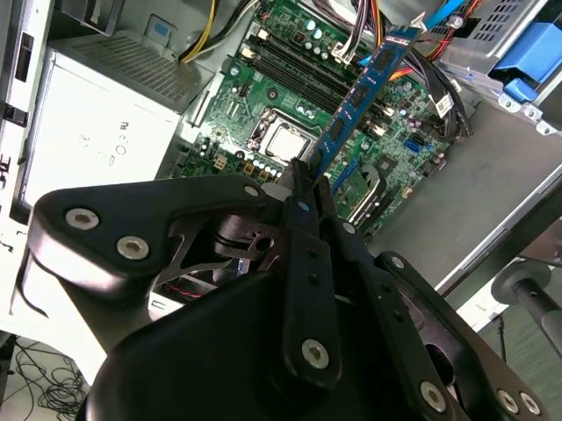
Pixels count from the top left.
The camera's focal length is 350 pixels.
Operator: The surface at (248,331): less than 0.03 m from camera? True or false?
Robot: false
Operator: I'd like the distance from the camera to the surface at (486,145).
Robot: 0.332 m
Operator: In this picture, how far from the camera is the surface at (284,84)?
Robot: 0.338 m
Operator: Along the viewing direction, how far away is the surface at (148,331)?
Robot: 0.063 m
